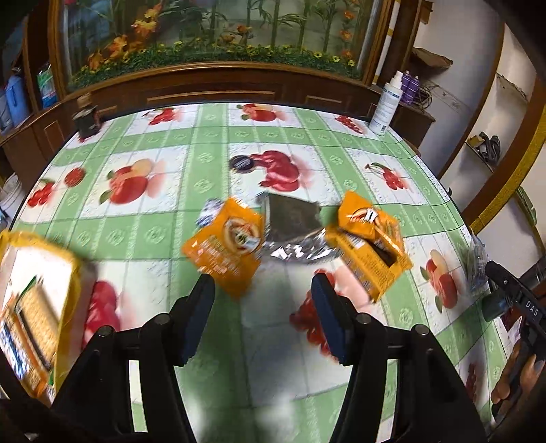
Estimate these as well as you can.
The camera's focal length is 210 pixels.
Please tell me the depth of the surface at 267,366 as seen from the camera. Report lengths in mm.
137 mm
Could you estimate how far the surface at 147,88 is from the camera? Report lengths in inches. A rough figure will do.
31 in
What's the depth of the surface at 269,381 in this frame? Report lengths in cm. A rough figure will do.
13 cm
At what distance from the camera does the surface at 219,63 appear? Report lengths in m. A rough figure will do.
0.79 m
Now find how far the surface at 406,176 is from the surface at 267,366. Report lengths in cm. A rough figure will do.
40 cm
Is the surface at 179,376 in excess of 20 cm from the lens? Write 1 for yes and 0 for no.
0
